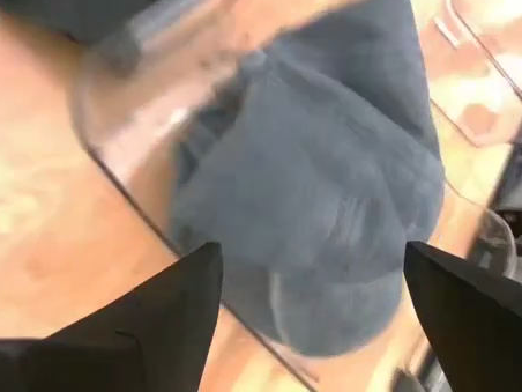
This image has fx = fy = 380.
With respect to the gripper tips, the lateral displacement of the dark grey hat is eight millimetres right.
The image puts the dark grey hat at a depth of one hundred eighty-four millimetres.
